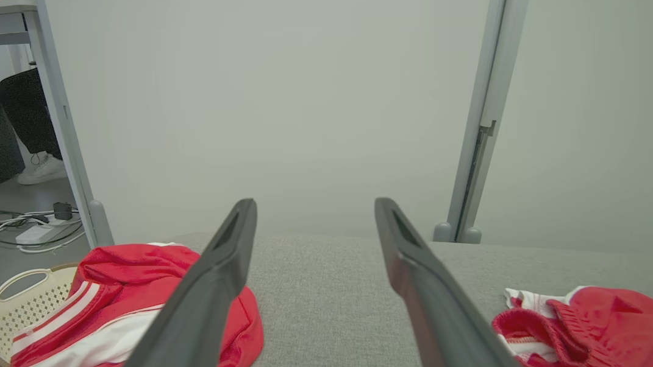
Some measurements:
Seen from the camera, the point at (588,328) lies at a depth of 23.3 cm.
From where the picture was taken, the point at (124,53) is about 67.9 cm away.
Given the point at (92,143) and the point at (535,15), the farther one from the lens is the point at (92,143).
Between the point at (538,284) and the point at (107,77), the nearer to the camera turns out to be the point at (538,284).
